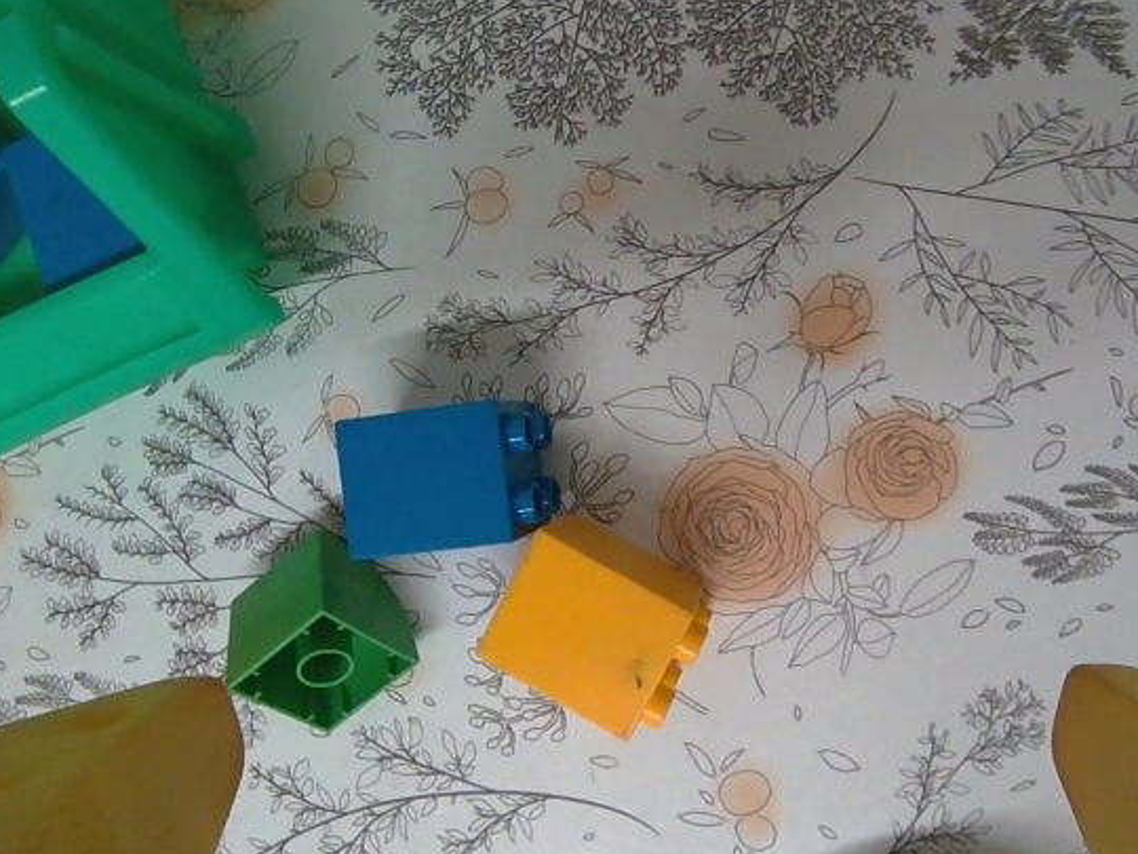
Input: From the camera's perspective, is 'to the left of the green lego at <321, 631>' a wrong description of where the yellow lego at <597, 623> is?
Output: yes
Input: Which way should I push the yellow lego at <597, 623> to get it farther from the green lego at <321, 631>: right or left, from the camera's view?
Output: right
